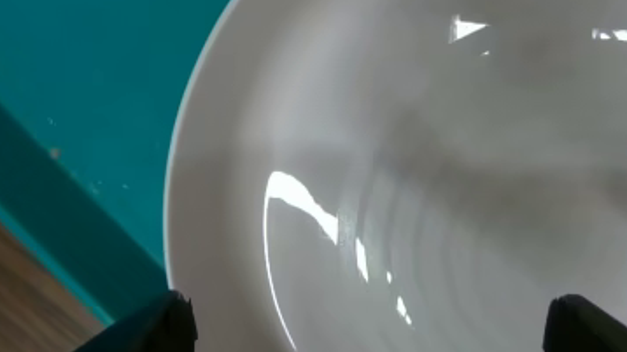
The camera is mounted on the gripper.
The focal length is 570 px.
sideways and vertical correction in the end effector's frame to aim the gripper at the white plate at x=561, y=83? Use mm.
right: 41 millimeters, then up: 27 millimeters
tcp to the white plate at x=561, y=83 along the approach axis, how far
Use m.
0.041 meters
